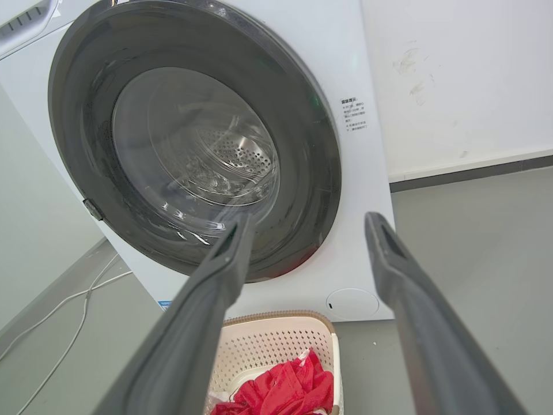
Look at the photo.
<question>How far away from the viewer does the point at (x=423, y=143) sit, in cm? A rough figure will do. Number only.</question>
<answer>97</answer>
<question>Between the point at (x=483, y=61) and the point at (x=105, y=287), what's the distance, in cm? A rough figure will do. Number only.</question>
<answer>159</answer>
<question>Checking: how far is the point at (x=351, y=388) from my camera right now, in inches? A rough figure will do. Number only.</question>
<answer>22</answer>
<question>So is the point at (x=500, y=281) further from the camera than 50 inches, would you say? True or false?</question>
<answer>false</answer>
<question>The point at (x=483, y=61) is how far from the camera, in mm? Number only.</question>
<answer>800</answer>
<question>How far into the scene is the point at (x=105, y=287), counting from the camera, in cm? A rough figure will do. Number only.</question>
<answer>122</answer>
